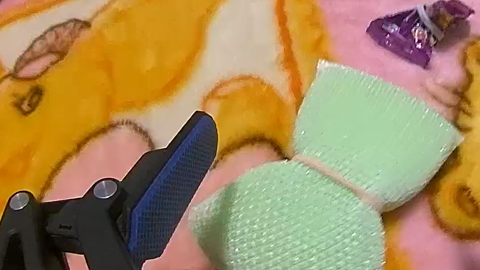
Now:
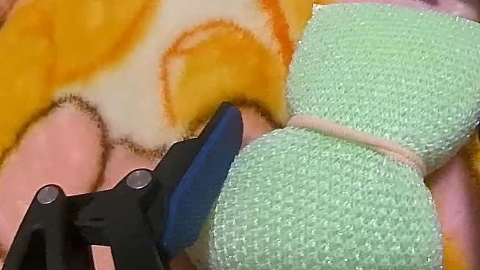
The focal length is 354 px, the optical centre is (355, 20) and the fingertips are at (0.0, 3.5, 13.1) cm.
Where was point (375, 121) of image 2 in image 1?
[353, 165]
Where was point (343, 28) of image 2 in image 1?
[341, 85]
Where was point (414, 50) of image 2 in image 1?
[393, 113]
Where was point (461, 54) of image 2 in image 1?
[425, 125]
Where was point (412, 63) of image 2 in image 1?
[389, 124]
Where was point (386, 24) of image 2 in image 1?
[375, 89]
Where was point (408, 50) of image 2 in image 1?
[388, 112]
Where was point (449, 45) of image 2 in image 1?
[418, 114]
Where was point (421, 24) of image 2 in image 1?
[400, 95]
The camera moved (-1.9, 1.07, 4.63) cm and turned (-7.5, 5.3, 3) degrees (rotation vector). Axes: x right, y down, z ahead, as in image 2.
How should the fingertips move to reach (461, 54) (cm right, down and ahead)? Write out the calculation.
Same point in image 1: (425, 125)
Lens distortion: small
Without the rotation = (425, 125) rotated by (7.5, -5.3, -3) degrees = (394, 72)
Disparity in x = 394 - 461 = -67 px
Pixels from centre = 394 - 355 = 39 px
Depth = (focal length * move right - pixels from centre * move ahead) / disparity = (354 * (-1.9) - 39 * 4.63) / (-67) = (-672.6 - 180.57) / (-67) = -853.17 / (-67) = 12.7 cm
Right of the camera = (x - centre x) * depth / focal length = (461 - 355) * 12.7 / 354 = 3.8 cm
Down from the camera = (y - centre y) * depth / focal length = (54 - 20) * 12.7 / 354 = 1.2 cm
From the fingertips = (right, down, depth) - fingertips = (3.8, 1.2, 12.7) - (0.0, 3.5, 13.1) = (3.8, -2.3, -0.4) cm
Between the fingers? no
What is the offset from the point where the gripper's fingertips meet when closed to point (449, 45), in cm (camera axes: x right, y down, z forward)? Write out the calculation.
Same point in image 1: (418, 114)
Lens distortion: small
Without the rotation = (418, 114) rotated by (7.5, -5.3, -3) degrees = (387, 63)
Disparity in x = 387 - 449 = -62 px
Pixels from centre = 387 - 355 = 32 px
Depth = (focal length * move right - pixels from centre * move ahead) / disparity = (354 * (-1.9) - 32 * 4.63) / (-62) = (-672.6 - 148.16) / (-62) = -820.76 / (-62) = 13.2 cm
Right of the camera = (x - centre x) * depth / focal length = (449 - 355) * 13.2 / 354 = 3.5 cm
Down from the camera = (y - centre y) * depth / focal length = (45 - 20) * 13.2 / 354 = 0.9 cm
From the fingertips = (right, down, depth) - fingertips = (3.5, 0.9, 13.2) - (0.0, 3.5, 13.1) = (3.5, -2.6, 0.1) cm
Between the fingers? no
